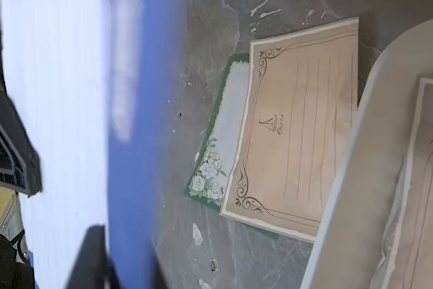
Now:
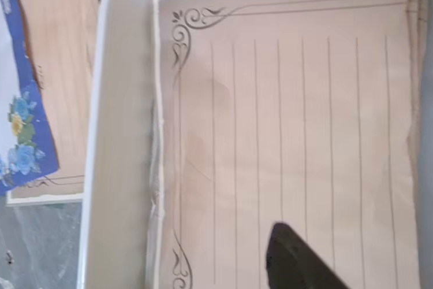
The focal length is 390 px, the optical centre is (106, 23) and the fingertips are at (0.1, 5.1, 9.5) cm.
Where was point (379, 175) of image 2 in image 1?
out of view
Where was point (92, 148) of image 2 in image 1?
[333, 197]
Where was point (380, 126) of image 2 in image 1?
out of view
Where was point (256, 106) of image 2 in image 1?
out of view
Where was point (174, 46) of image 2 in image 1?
out of view
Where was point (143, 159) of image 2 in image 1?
[380, 214]
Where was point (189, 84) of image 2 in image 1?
out of view
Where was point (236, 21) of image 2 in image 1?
out of view
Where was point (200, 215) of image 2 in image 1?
out of view
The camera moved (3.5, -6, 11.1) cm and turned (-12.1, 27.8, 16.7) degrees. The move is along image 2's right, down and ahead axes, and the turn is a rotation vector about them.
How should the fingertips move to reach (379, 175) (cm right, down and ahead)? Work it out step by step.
Same point in image 1: out of view, so can't triangulate
Depth by eye: about 18.1 cm
Right of the camera: about 12.7 cm
Down from the camera: about 6.6 cm
Offset = (right, down, depth) - fingertips = (12.7, 6.6, 18.1) - (0.1, 5.1, 9.5) = (12.6, 1.5, 8.6) cm
Would closing now pinch that exact spot? no
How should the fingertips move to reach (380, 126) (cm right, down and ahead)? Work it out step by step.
Same point in image 1: out of view, so can't triangulate
Depth by eye: about 18.3 cm
Right of the camera: about 12.8 cm
Down from the camera: about 4.5 cm
Offset = (right, down, depth) - fingertips = (12.8, 4.5, 18.3) - (0.1, 5.1, 9.5) = (12.7, -0.6, 8.8) cm
Would closing now pinch that exact spot? no
